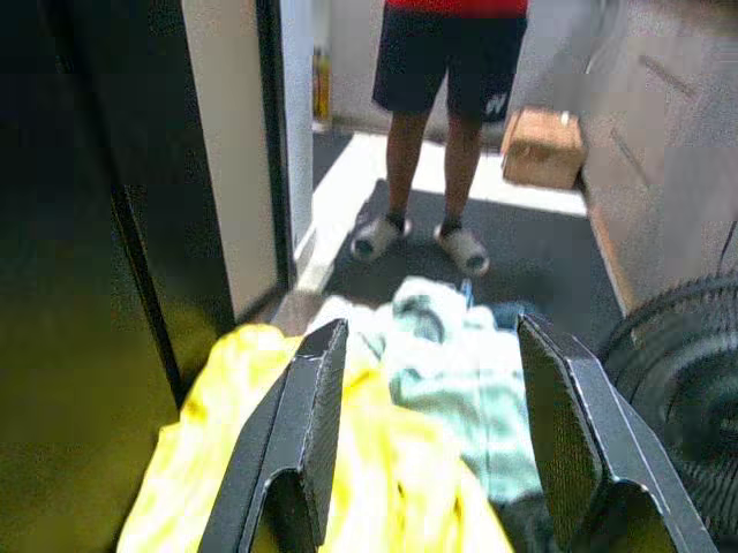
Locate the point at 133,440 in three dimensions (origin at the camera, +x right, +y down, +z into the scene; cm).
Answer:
(-16.1, 11.0, 31.5)

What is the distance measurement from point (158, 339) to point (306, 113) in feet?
3.19

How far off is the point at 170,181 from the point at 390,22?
3.312ft

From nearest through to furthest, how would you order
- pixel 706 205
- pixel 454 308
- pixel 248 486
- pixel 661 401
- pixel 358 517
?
pixel 248 486 < pixel 358 517 < pixel 454 308 < pixel 661 401 < pixel 706 205

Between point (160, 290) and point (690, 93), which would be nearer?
point (160, 290)

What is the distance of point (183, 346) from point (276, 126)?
77.9 centimetres

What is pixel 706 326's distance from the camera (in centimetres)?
51.1

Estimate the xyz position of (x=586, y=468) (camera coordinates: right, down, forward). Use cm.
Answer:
(3.2, 2.9, 7.1)

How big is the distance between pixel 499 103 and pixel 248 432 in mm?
1298

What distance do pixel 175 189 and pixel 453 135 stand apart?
3.699 feet

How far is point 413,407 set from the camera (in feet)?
1.00

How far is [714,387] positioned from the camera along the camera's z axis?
52.0 centimetres

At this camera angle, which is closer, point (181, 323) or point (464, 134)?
point (181, 323)

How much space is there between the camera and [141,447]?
0.32m

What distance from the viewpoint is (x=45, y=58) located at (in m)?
0.21

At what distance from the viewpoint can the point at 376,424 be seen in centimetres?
29.6

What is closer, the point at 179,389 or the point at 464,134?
the point at 179,389

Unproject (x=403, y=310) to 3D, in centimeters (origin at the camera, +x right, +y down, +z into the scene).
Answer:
(2.4, 2.6, 37.5)

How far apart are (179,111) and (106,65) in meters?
0.07

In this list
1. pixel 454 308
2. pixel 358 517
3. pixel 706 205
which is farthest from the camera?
pixel 706 205

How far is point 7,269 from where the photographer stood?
0.676 feet

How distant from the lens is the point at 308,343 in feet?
0.32

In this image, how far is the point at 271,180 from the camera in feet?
3.63
